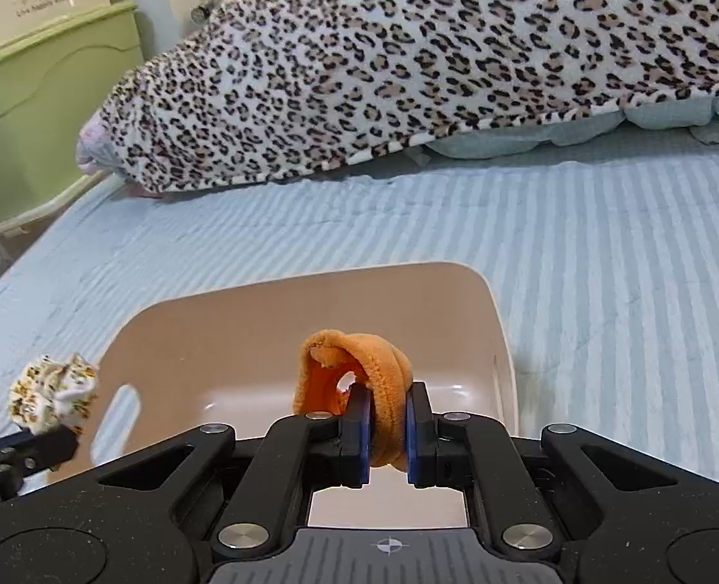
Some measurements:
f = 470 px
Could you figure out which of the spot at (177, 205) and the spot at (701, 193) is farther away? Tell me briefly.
the spot at (177, 205)
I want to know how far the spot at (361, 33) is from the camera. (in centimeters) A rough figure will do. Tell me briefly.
I'd say 59 cm.
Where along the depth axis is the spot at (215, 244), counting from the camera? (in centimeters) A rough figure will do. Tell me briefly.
Looks like 69 cm.
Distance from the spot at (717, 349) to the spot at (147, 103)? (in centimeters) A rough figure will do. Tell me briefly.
About 95 cm.
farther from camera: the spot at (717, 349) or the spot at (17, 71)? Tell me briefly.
The spot at (17, 71) sits farther back.
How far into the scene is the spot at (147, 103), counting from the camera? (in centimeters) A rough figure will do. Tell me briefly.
Looks like 81 cm.
